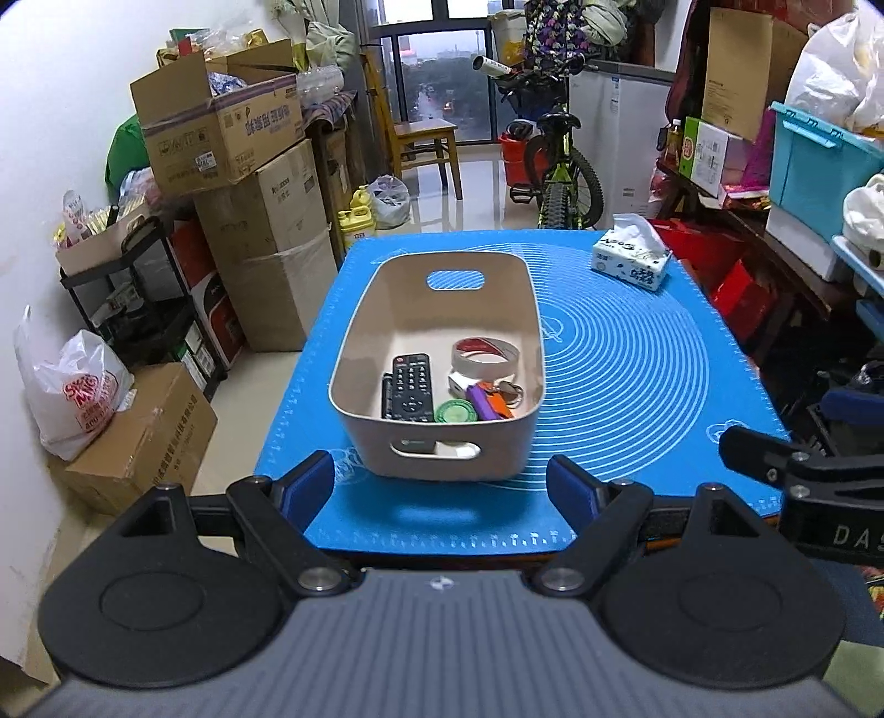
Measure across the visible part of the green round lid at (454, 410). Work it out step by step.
Real size ≈ 4.6 cm
Edges: (435, 410), (474, 410)
Apparent size = 474 − 435 = 39 px
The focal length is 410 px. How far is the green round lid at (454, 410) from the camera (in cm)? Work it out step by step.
Depth = focal length × real size ÷ apparent size = 410 × 4.6 ÷ 39 = 48.4 cm
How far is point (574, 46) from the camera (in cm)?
162.5
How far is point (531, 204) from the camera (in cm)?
217.4
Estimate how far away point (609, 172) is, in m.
1.54
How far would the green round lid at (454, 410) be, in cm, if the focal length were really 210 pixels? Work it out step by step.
Depth = focal length × real size ÷ apparent size = 210 × 4.6 ÷ 39 = 24.8 cm
